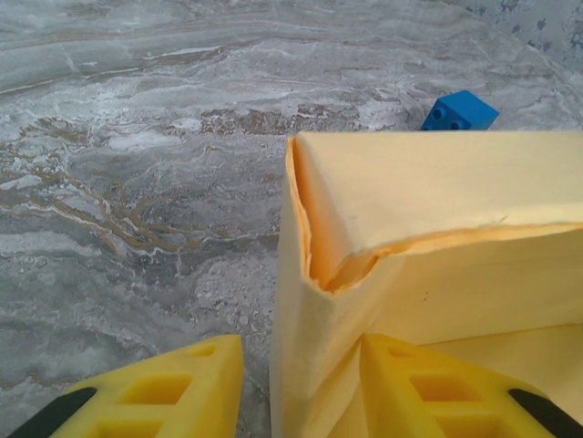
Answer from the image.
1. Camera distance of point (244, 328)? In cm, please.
15
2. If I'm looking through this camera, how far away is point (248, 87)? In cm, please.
27
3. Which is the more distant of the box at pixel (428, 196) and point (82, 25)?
point (82, 25)
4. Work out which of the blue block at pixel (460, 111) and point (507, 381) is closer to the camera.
point (507, 381)
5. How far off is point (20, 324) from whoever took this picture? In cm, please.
13
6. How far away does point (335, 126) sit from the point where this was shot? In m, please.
0.26
